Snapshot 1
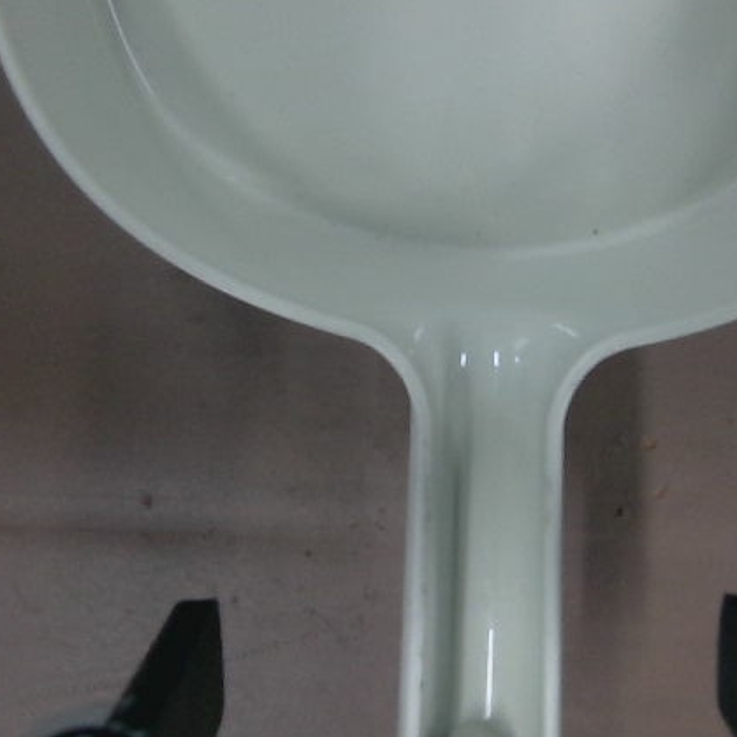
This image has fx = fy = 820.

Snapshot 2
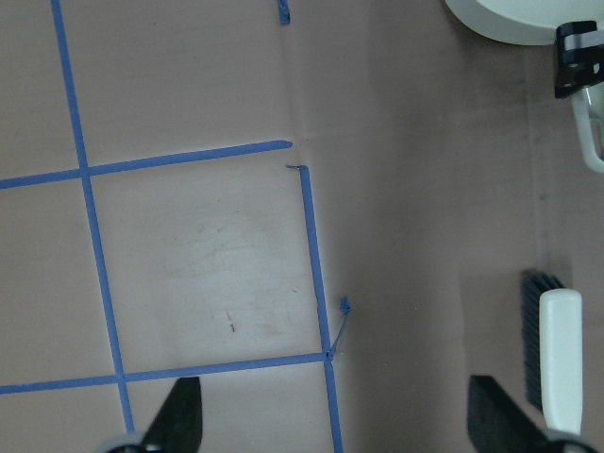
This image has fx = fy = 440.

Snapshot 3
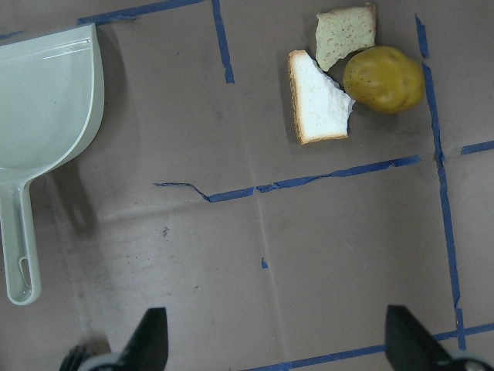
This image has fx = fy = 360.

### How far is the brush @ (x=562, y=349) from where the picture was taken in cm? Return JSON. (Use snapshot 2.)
{"answer_cm": 42.1}

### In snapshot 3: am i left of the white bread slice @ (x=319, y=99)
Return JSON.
{"answer": true}

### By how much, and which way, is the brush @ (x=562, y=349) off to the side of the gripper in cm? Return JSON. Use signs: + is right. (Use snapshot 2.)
{"right_cm": 23.4}

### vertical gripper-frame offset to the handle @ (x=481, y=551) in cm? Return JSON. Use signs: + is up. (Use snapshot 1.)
{"up_cm": 1.2}

